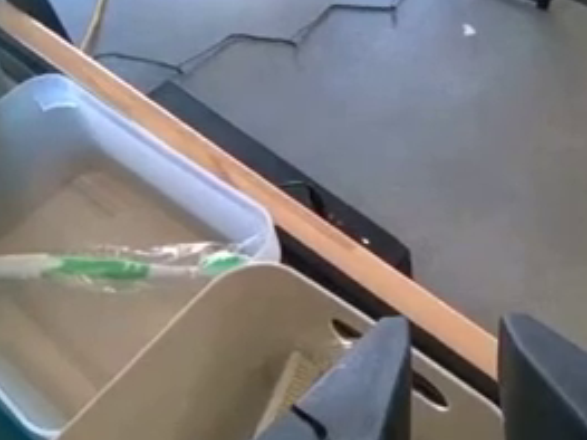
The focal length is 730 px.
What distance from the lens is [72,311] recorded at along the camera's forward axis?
0.387m

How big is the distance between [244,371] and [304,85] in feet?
4.838

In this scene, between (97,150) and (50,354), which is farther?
(97,150)

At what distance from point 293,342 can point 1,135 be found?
0.207 meters

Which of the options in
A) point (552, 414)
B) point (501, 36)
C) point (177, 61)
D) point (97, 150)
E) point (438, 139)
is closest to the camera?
point (552, 414)

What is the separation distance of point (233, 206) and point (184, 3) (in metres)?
1.805

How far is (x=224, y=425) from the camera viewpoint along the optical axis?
0.324 m

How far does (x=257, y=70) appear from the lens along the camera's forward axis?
71.18 inches

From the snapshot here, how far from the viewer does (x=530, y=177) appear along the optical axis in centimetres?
144.9

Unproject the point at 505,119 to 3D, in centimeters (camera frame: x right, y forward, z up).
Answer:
(47.5, 155.6, 22.4)

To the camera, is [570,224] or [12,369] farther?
[570,224]

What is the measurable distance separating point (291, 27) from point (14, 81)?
147.3 cm

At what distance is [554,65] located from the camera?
1625 millimetres

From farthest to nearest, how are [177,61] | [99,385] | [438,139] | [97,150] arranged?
[177,61]
[438,139]
[97,150]
[99,385]

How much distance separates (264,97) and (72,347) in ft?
4.660

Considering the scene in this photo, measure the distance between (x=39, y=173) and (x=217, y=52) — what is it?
149.8 cm

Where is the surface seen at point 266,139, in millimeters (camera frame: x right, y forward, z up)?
(-54, 1664, 183)

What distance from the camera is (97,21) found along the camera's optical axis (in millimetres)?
2033

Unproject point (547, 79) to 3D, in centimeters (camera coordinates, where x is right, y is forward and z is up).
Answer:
(59.1, 160.4, 32.7)

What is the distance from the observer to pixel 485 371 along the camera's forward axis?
30.9 cm

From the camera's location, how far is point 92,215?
429mm

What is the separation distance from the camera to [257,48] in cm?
185.9

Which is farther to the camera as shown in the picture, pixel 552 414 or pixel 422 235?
pixel 422 235
